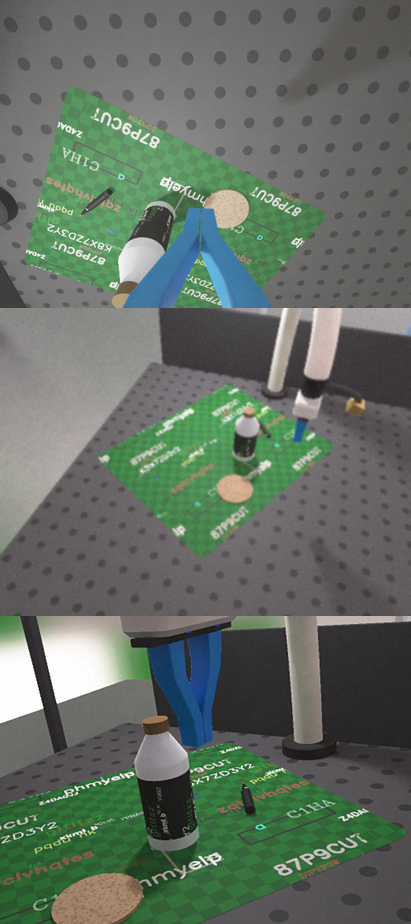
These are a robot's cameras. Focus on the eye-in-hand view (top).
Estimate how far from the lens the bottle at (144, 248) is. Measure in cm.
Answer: It's about 21.4 centimeters away.
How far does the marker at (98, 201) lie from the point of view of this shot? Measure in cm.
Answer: Somewhere near 29.9 centimeters.
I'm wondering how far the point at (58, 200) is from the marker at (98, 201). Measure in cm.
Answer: My estimate is 8.9 centimeters.
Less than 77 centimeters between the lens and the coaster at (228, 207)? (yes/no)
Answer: yes
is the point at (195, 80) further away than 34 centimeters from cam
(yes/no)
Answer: no
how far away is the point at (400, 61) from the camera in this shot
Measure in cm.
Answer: 24.6 centimeters or so.
